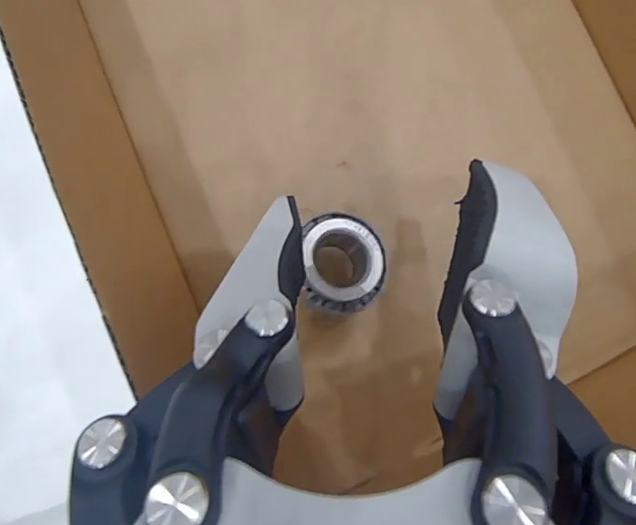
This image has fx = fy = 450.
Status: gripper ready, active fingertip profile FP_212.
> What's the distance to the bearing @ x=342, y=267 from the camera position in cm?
17.9 cm
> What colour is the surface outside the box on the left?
White.
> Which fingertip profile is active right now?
FP_212.
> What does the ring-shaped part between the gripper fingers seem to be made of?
It seems to be made of shiny metal.
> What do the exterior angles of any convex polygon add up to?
They always add up to 360 degrees, taking one at each corner.
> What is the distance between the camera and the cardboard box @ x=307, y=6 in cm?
17.6 cm
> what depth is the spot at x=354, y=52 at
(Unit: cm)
17.6 cm
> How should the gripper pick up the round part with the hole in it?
Grip it gently by its outer sides.
